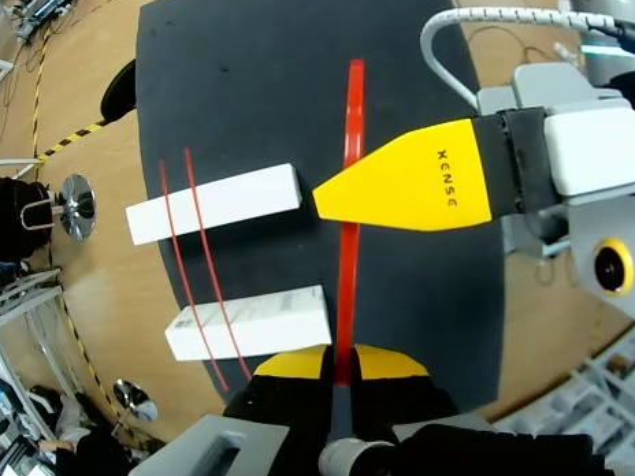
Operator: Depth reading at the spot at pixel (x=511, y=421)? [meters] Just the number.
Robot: 1.462
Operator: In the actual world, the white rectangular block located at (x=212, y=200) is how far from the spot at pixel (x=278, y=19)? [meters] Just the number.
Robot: 0.369
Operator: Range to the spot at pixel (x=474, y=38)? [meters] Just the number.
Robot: 1.147
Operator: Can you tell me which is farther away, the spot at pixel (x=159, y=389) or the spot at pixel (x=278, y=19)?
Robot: spot at pixel (x=159, y=389)
